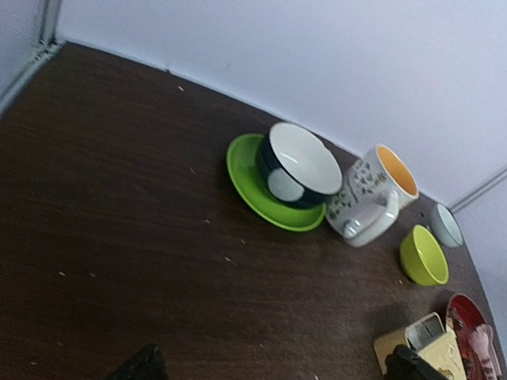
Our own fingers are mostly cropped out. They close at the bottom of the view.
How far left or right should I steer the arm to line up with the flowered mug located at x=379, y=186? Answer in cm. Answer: 12.6 centimetres to the right
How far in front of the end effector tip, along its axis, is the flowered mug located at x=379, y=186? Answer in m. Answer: ~0.258 metres
